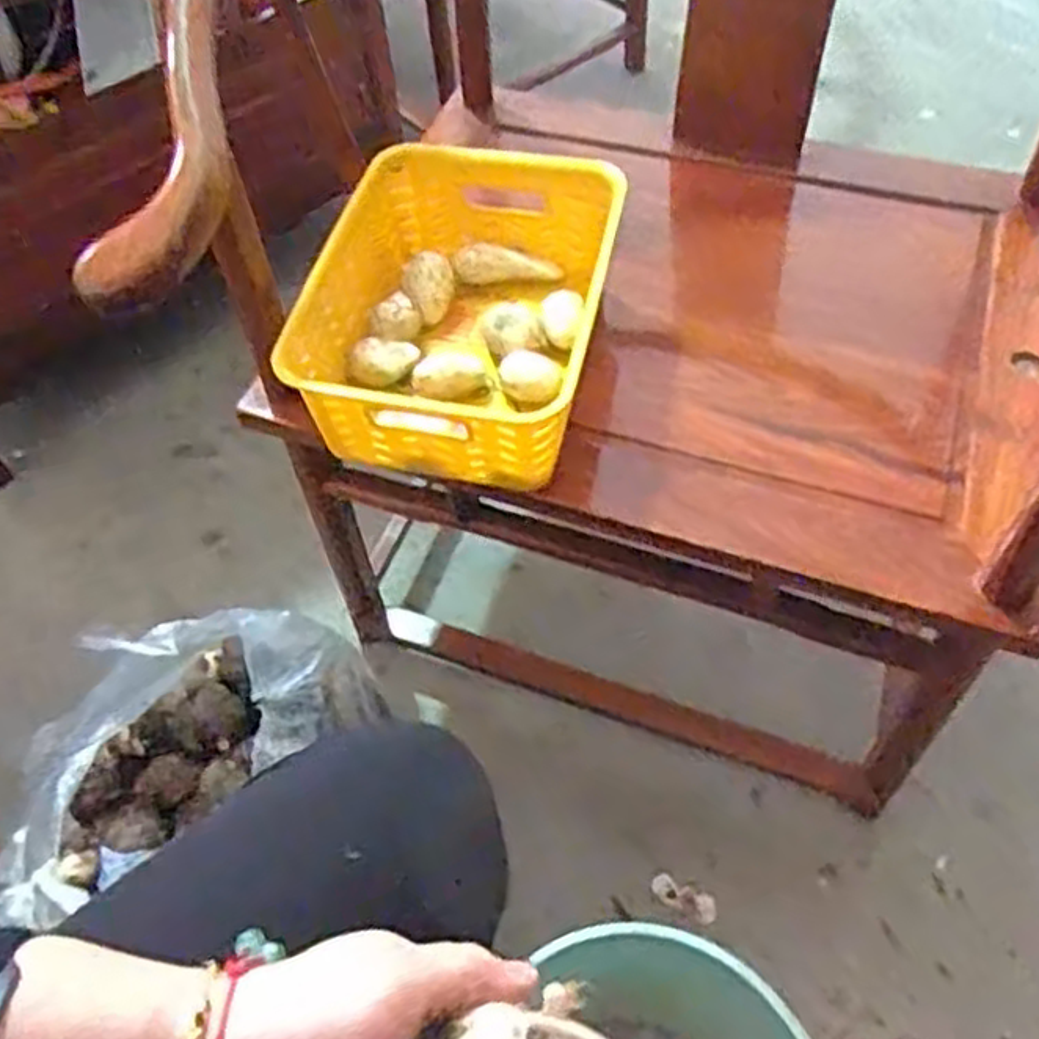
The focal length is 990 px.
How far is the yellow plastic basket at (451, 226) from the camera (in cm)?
72.4
